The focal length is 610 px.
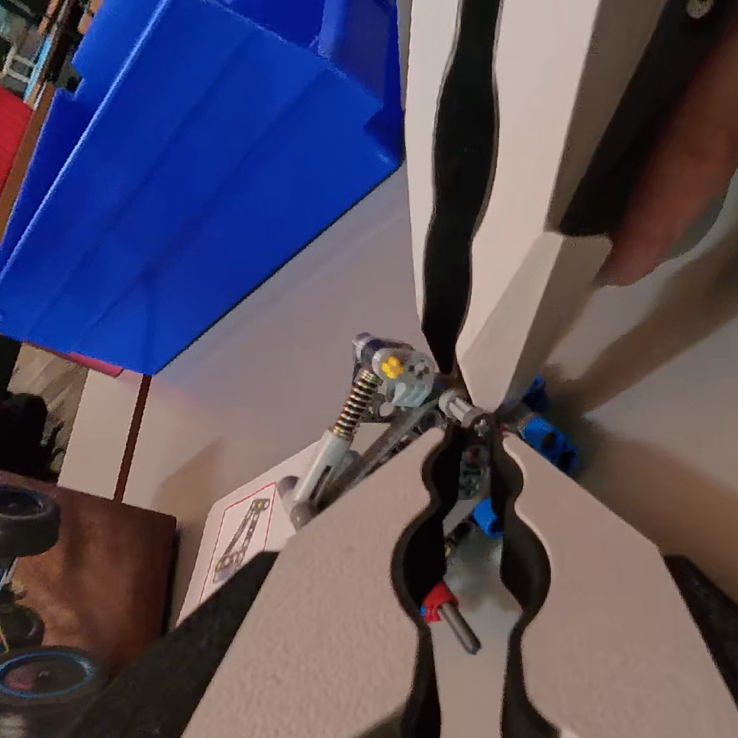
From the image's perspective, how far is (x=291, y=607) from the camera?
0.084 meters

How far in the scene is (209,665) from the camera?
0.075 m

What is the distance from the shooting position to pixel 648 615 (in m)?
0.074

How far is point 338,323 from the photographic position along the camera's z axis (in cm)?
29.8

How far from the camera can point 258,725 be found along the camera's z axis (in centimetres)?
6.6

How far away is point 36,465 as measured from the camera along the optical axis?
204.7cm

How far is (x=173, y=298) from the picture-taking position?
1.314ft

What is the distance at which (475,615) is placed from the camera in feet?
0.527
